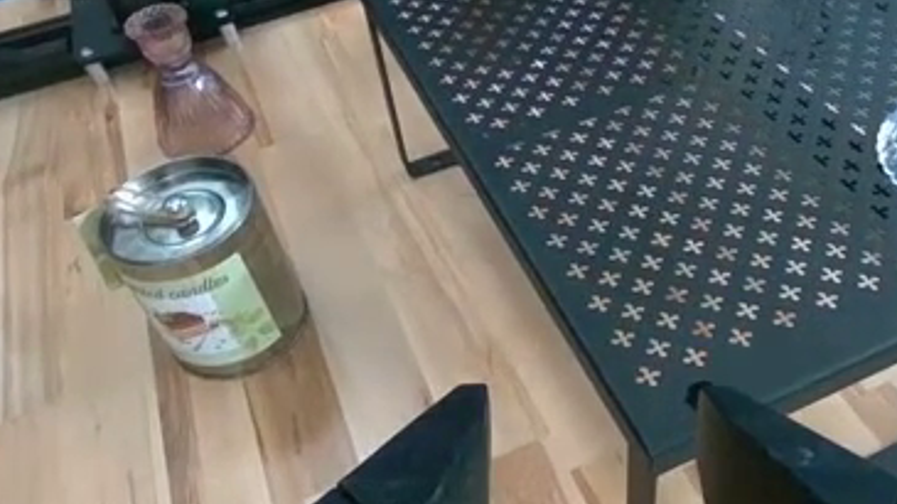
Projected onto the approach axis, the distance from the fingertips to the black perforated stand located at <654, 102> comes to 23.1 cm.
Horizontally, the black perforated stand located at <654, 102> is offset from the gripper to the right.
